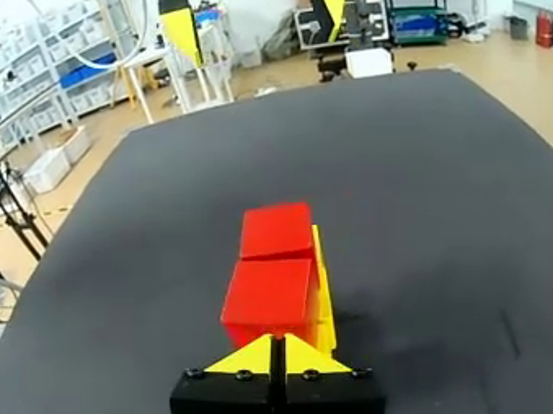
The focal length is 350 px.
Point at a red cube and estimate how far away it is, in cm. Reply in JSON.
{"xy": [274, 232], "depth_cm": 14.6}
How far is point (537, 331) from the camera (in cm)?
18.6
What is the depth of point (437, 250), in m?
0.267
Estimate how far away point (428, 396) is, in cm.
17.9
